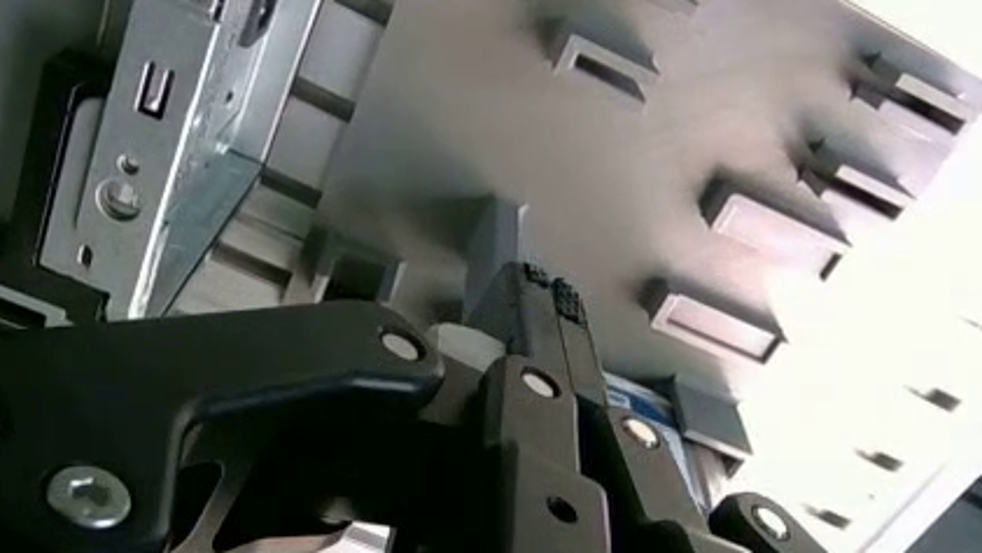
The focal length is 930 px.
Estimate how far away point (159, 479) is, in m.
0.078
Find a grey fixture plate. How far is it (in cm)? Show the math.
Location: (747, 68)
Opposite edges: (383, 39), (864, 241)
Span in pixels = √((864 - 383)² + (241 - 39)²) = 522 px
Physical span ≈ 20.7 cm
Distance from the camera = focal length · physical span / span in pixels = 930 · 20.7 / 522 = 36.9 cm
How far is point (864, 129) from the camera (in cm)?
35.0
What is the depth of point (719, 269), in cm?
38.3
